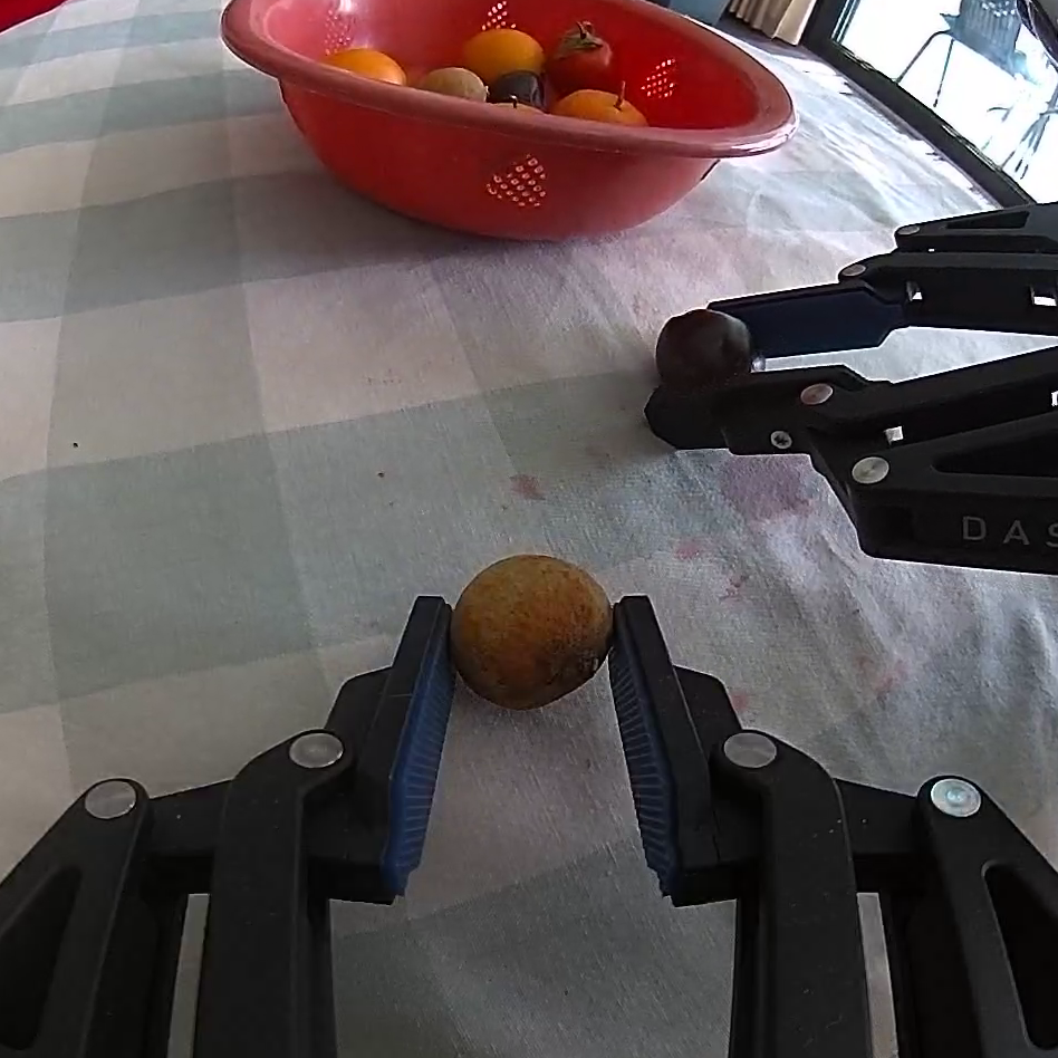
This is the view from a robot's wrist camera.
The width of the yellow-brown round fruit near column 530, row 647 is 2.7cm.
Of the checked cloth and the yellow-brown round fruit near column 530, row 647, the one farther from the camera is the checked cloth.
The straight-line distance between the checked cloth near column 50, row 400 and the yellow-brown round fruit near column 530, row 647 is 13.0cm.
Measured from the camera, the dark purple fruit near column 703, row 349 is 17.4cm away.
